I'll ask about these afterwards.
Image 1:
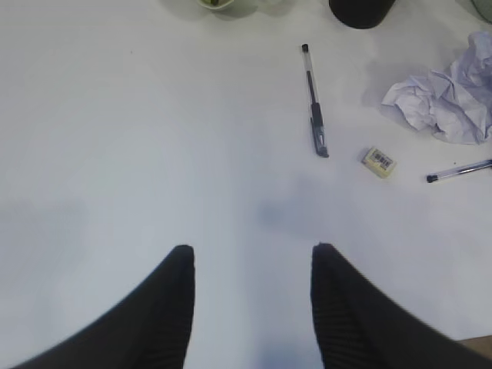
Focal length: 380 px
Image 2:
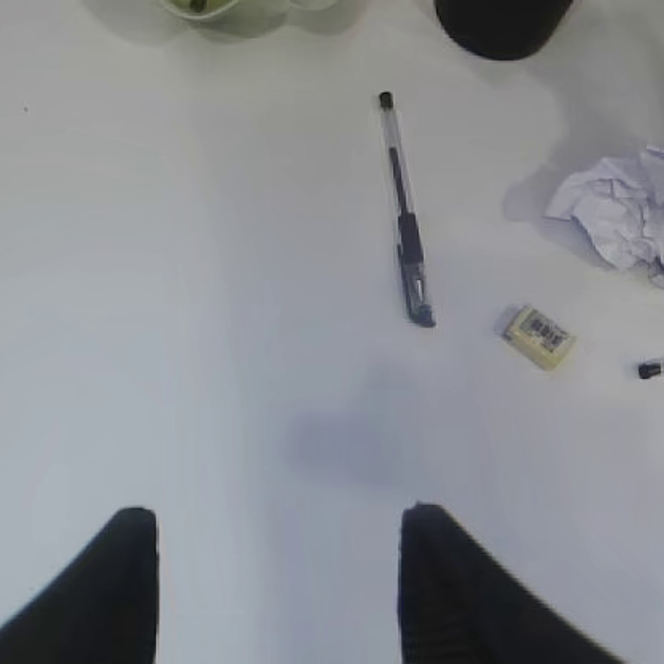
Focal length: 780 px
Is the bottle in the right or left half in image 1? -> Right.
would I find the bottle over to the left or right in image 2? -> Right.
